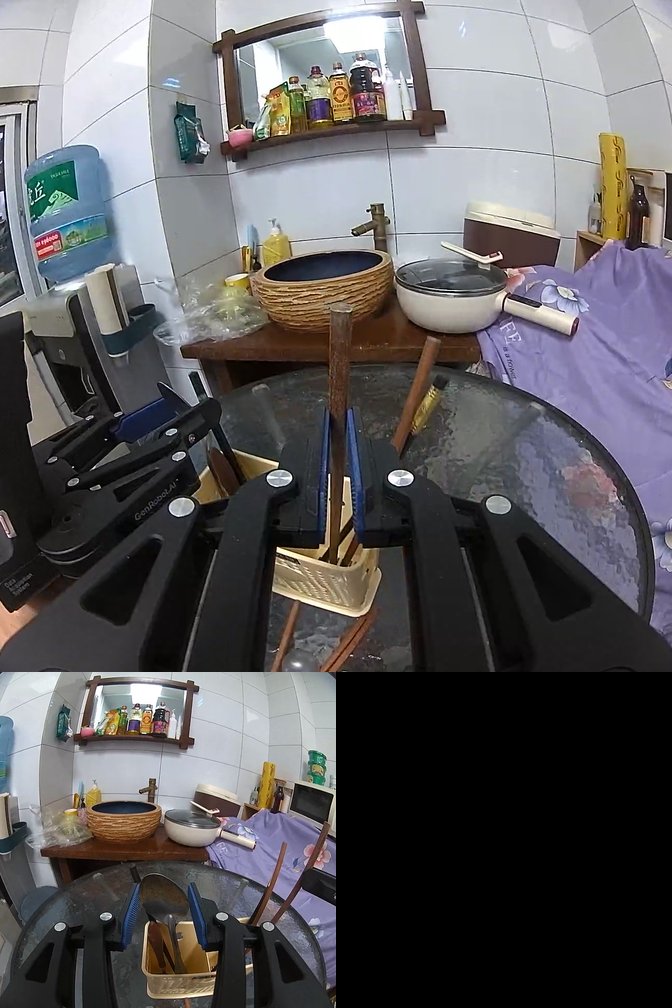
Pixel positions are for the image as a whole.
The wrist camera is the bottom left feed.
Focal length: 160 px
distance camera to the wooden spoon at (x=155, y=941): 5.7 inches
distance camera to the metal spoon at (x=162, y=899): 4.8 inches
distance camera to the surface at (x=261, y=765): 40.9 inches
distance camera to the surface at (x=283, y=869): 22.7 inches
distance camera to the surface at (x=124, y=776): 36.6 inches
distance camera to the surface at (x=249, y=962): 8.9 inches
